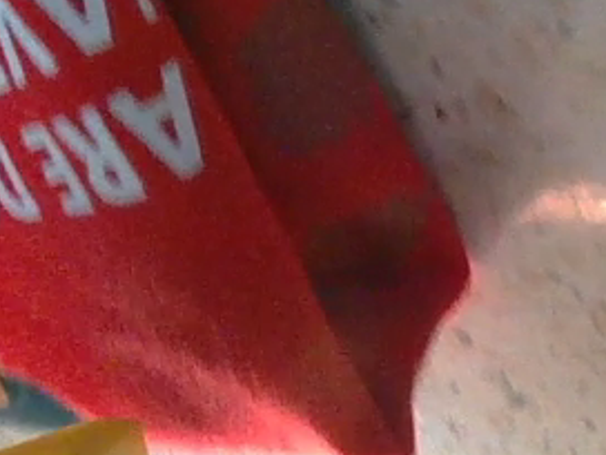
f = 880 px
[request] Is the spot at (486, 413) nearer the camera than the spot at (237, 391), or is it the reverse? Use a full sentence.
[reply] Between the spot at (486, 413) and the spot at (237, 391), the one that comes first in depth is the spot at (237, 391).
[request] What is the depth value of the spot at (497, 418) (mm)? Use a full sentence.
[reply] Seen from the camera, the spot at (497, 418) lies at a depth of 122 millimeters.
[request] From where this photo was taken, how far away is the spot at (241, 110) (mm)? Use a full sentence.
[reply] Relative to the camera, the spot at (241, 110) sits at a depth of 85 millimeters.
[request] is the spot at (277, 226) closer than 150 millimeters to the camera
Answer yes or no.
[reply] Yes
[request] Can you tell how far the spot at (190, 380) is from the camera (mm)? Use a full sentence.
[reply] Relative to the camera, the spot at (190, 380) sits at a depth of 95 millimeters.
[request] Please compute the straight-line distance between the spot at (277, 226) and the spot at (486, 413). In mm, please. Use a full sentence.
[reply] The direct distance between the spot at (277, 226) and the spot at (486, 413) works out to 55 millimeters.
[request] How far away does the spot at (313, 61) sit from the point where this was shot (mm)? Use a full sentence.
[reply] The range from the camera to the spot at (313, 61) is 87 millimeters.
